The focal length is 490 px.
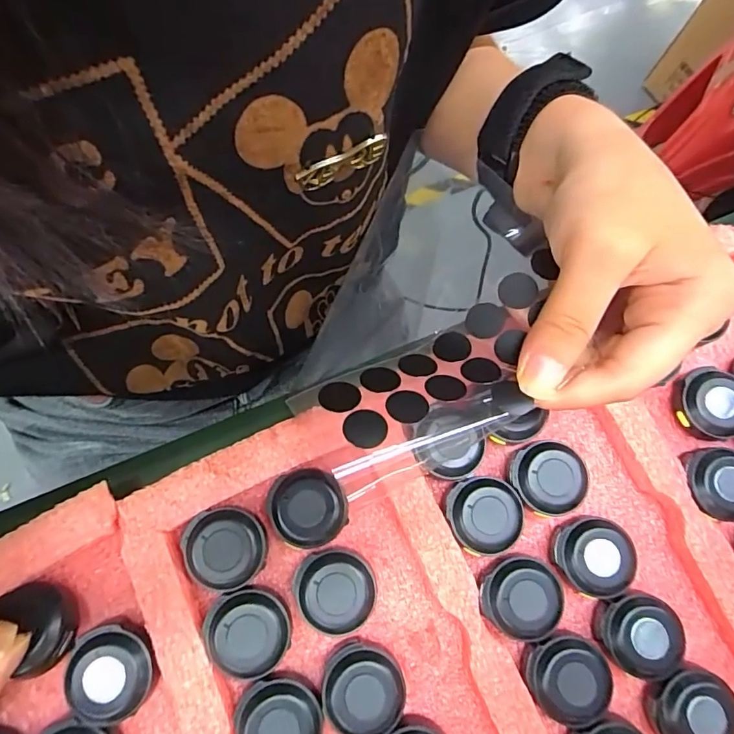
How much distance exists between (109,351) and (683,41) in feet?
4.730

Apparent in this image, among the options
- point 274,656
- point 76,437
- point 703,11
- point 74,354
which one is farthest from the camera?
point 703,11

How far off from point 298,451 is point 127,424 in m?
0.221

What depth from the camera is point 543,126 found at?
0.199 meters

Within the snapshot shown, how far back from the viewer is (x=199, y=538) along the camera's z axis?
0.178 metres

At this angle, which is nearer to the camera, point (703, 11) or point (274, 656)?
point (274, 656)

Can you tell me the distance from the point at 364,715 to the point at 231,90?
0.668ft

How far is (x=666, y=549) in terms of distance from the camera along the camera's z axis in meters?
0.201

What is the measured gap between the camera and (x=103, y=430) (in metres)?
0.358

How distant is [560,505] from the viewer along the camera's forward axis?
192 mm

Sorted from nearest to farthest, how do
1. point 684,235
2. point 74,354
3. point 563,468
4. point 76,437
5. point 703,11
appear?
point 684,235 < point 563,468 < point 74,354 < point 76,437 < point 703,11

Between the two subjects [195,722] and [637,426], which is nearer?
[195,722]

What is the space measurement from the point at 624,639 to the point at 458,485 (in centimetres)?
8.1

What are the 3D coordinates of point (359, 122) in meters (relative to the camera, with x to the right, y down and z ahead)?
(-0.002, -0.082, 0.164)

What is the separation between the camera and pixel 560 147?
0.613 ft

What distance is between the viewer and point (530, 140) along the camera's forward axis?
0.206 meters

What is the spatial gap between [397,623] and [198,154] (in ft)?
0.588

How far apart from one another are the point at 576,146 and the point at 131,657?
239 millimetres

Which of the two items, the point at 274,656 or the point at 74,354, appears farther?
the point at 74,354

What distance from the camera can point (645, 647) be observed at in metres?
0.180

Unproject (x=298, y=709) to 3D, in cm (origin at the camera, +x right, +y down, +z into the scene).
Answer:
(-2.4, 11.8, 16.9)

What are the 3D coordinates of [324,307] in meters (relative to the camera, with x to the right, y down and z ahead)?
(-0.025, -0.035, 0.289)

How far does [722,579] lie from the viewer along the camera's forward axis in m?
0.190
